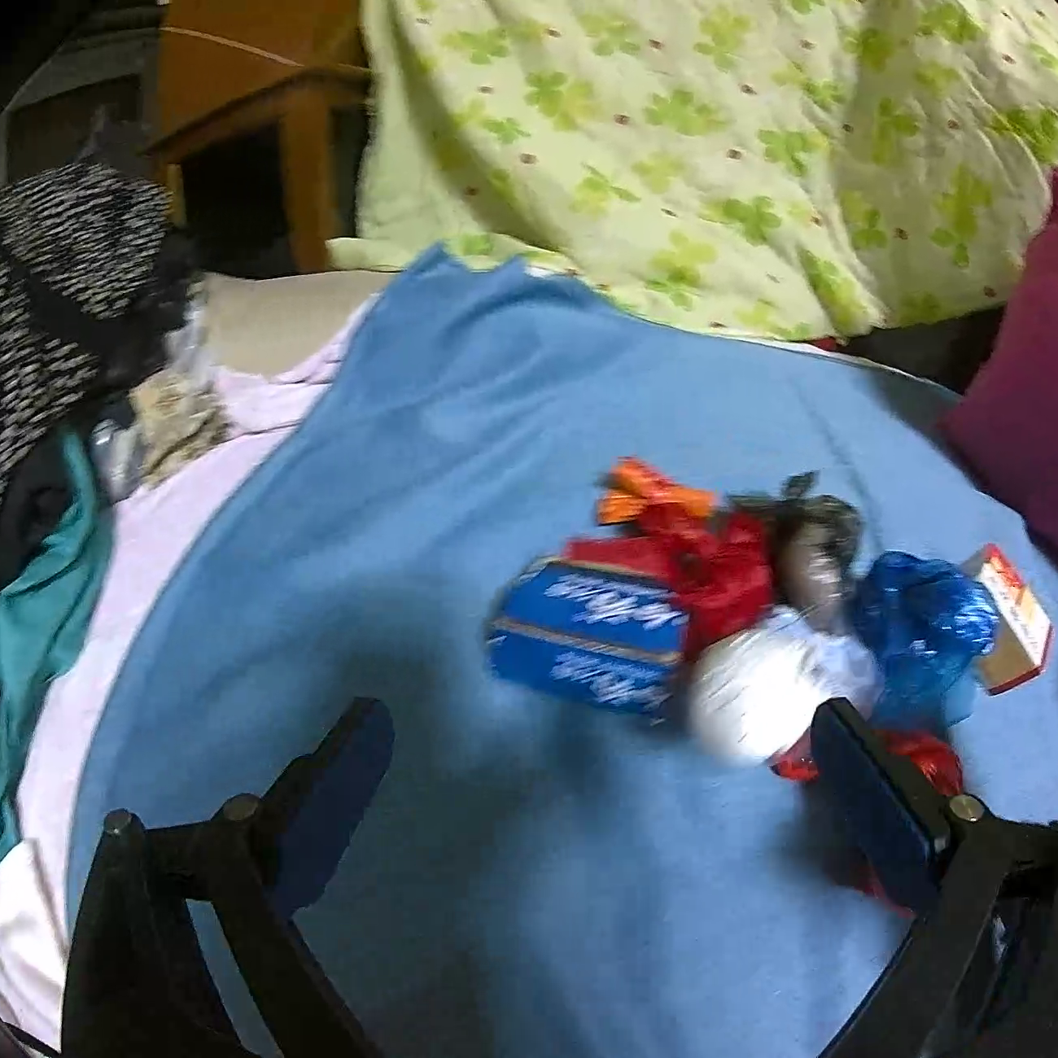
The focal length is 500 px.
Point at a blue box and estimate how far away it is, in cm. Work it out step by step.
Position in the image: (582, 633)
Edges: (569, 699), (607, 568)
Size in pixels = √((607 − 569)² + (699 − 568)²) = 136 px
Real size ≈ 6.7 cm
Depth = focal length × real size / size in pixels = 500 × 6.7 / 136 = 24.6 cm
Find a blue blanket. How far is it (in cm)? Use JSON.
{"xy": [555, 880], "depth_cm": 18.0}
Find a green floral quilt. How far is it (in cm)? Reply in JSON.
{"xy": [745, 167], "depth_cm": 61.8}
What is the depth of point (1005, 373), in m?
0.349
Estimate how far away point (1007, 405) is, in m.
0.353
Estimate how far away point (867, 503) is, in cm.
35.1
